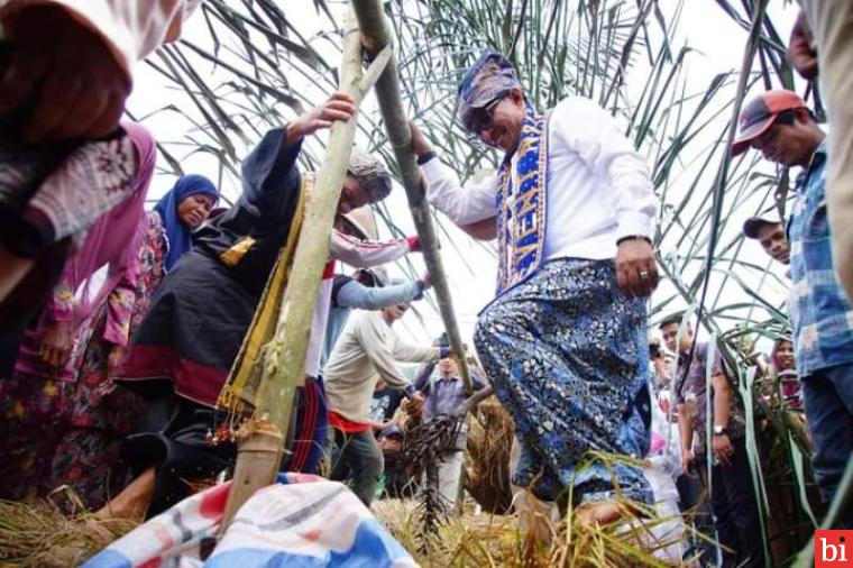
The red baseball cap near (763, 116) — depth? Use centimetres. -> about 294.4 cm
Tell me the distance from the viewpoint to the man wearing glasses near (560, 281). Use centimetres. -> about 252.3 cm
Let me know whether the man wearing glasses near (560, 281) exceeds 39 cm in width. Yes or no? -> yes
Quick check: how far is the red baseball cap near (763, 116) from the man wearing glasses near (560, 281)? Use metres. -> about 1.049 m
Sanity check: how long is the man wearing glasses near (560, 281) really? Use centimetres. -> about 141.9 cm
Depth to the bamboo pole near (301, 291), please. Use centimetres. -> about 208.7 cm
